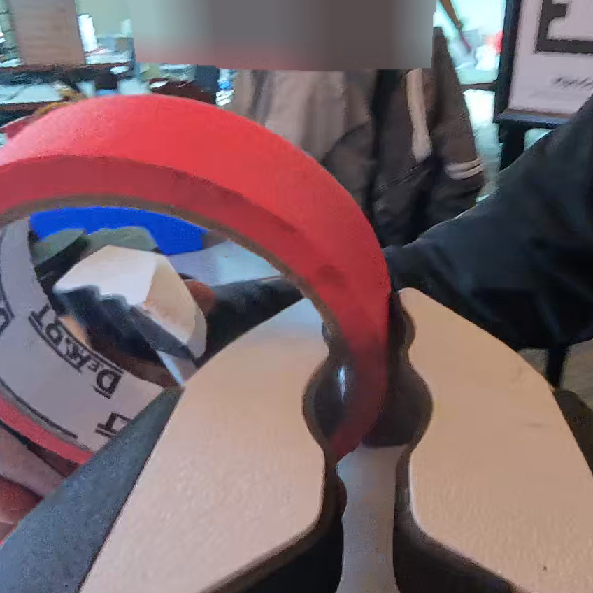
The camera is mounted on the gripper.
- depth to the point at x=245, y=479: 8 cm
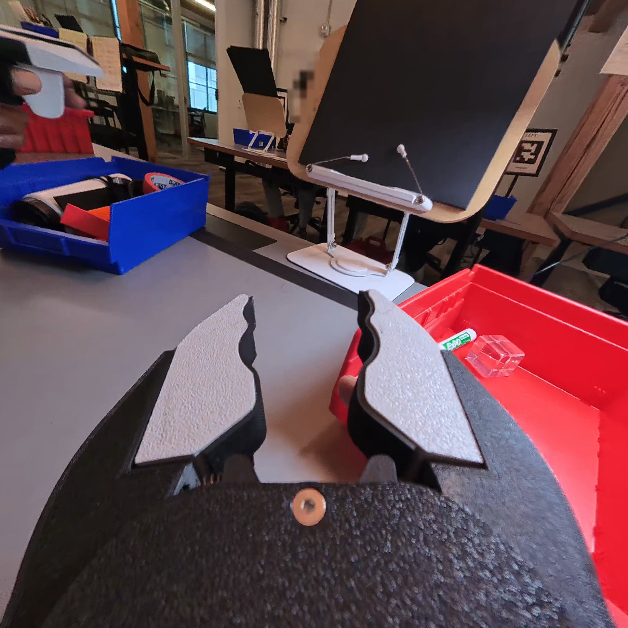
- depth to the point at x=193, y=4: 436 cm
